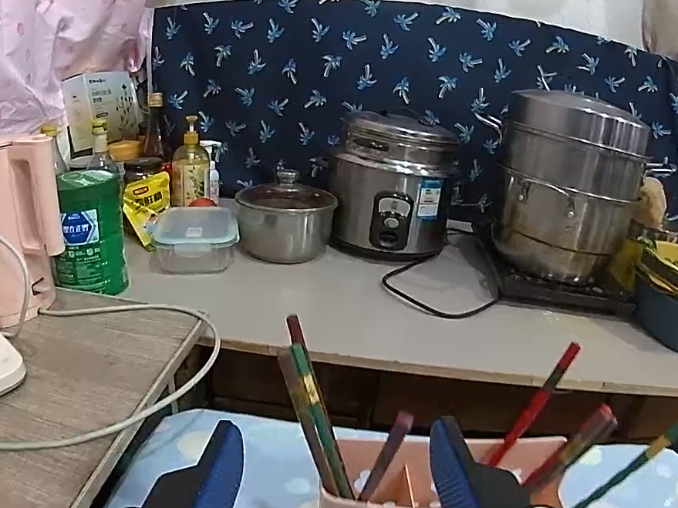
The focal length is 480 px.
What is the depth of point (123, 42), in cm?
89.6
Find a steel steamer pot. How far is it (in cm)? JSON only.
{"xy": [568, 198], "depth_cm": 69.5}
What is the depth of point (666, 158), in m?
0.90
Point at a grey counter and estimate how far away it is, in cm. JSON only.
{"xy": [410, 314], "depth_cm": 72.5}
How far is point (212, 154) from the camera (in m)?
1.15
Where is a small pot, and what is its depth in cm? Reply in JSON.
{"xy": [287, 221], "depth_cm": 81.1}
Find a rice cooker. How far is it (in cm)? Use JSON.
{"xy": [395, 194], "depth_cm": 82.5}
